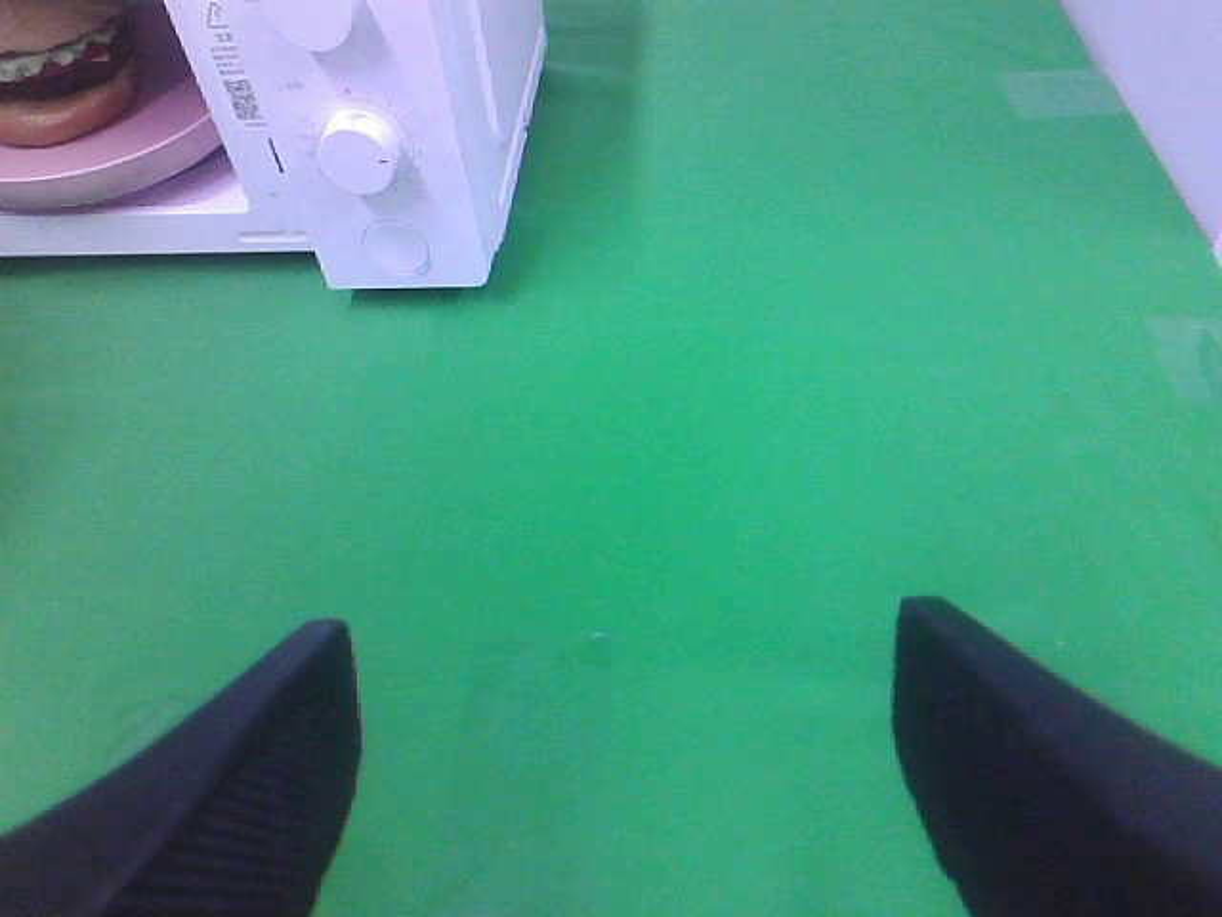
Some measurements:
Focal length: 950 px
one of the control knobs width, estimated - 3.6cm
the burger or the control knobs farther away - the burger
